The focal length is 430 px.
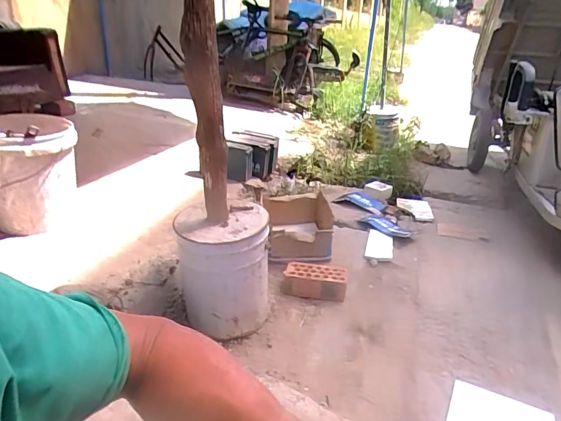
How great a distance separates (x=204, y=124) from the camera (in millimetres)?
1198

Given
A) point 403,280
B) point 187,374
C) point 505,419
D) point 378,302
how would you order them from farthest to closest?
point 403,280
point 378,302
point 505,419
point 187,374

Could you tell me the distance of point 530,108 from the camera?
2.133 metres

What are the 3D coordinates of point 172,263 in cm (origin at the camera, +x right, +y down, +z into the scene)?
(-38.3, 18.7, 153.7)

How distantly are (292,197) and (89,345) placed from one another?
1.875 m

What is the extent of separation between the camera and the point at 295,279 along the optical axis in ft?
5.531

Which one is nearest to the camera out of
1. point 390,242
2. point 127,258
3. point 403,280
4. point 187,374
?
point 187,374

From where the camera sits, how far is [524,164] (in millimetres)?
2549

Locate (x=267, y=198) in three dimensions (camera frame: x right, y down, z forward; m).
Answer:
(-0.066, -0.061, 2.194)

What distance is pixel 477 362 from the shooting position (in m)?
1.392

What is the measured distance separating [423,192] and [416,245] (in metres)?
0.756

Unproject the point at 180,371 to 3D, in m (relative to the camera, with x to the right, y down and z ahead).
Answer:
(-0.085, 0.138, 0.372)

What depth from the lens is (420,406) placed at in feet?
3.997

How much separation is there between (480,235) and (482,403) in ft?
4.167

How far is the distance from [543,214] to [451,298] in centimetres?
70.8

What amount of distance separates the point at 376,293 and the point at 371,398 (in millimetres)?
567

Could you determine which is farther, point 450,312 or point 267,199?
point 267,199

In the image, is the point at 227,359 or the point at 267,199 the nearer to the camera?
the point at 227,359

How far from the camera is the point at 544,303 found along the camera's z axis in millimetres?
1747

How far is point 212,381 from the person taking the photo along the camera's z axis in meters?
0.363

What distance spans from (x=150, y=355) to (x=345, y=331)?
3.929 ft

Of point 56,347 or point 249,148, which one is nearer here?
point 56,347

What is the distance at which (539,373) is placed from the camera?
135.9 centimetres
